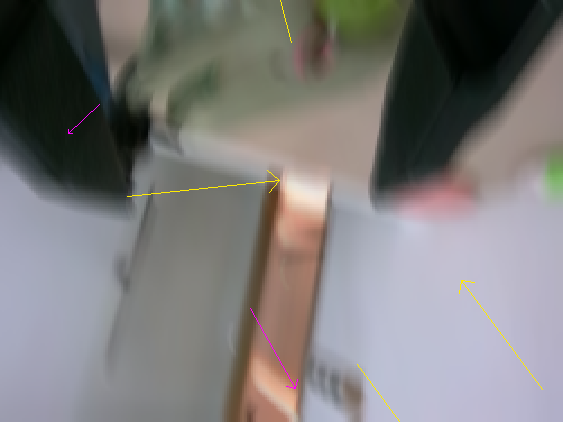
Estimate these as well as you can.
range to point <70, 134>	2.8 inches.
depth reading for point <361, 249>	41.9 inches.
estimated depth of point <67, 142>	2.8 inches.
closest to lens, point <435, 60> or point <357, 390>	Point <435, 60>.
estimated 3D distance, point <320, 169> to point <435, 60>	29.2 inches.
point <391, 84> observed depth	3.2 inches.
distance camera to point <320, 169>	31.4 inches.
